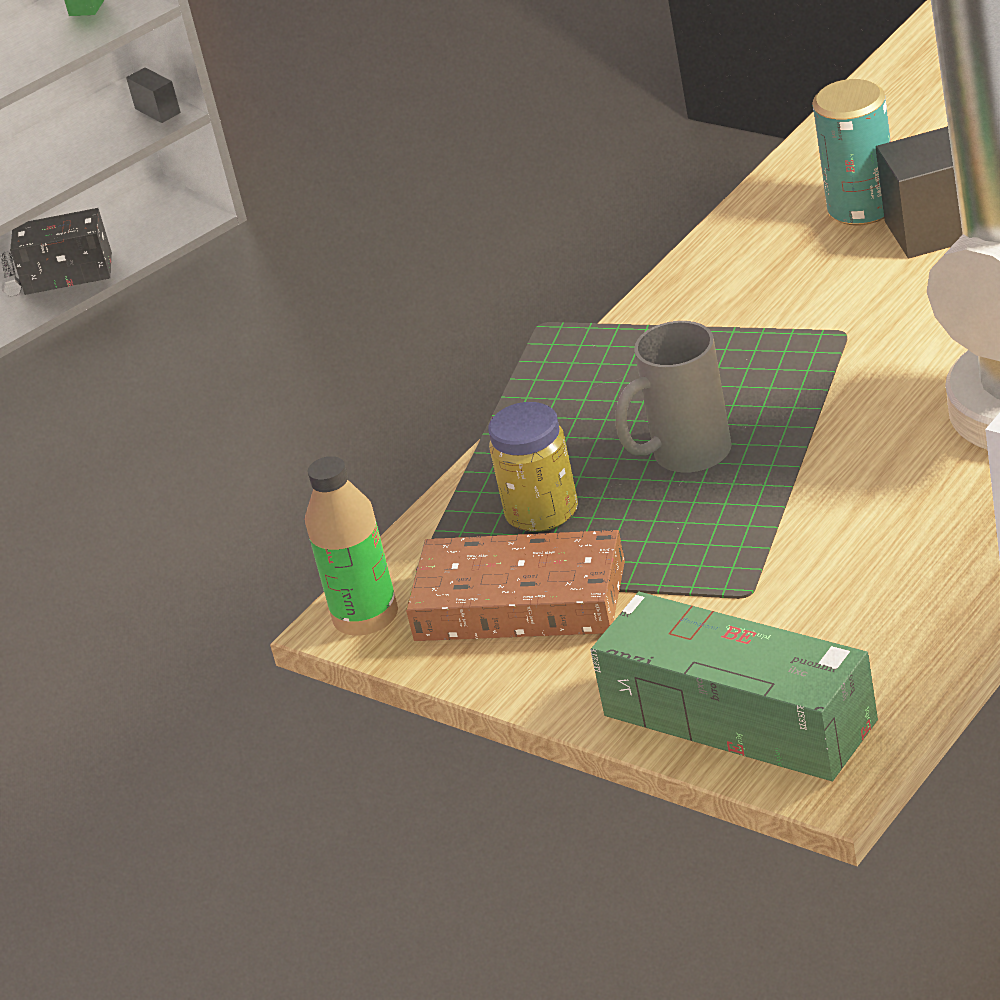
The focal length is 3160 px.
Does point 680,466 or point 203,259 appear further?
point 203,259

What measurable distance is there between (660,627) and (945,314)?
382 millimetres

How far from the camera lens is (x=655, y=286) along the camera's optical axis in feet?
9.517

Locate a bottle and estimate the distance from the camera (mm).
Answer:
[348, 551], 2521 mm

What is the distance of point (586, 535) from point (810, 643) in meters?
0.274

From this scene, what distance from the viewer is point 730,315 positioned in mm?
2842

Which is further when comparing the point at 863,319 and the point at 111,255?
the point at 111,255

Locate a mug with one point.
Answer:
(678,398)

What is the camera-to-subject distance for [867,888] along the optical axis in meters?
3.190

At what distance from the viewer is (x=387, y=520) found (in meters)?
3.828

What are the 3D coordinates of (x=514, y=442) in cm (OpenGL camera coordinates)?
(1.2, 4.7, -257.7)

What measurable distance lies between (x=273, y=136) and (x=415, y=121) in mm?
213

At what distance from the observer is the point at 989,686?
7.907 ft

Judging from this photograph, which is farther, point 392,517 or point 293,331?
point 293,331

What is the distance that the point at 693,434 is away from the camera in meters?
2.639

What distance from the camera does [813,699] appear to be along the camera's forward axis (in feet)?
7.567

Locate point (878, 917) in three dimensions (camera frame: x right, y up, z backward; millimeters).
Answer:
(378, -417, -3155)

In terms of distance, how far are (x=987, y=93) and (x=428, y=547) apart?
0.581 metres

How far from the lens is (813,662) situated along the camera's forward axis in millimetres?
2339
